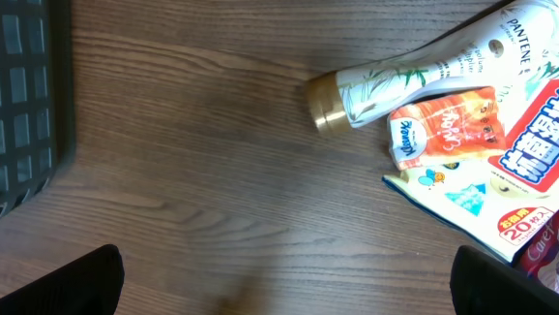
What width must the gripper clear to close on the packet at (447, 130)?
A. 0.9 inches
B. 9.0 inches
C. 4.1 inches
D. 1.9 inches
D
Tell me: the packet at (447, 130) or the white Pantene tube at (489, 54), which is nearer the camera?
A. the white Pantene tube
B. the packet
A
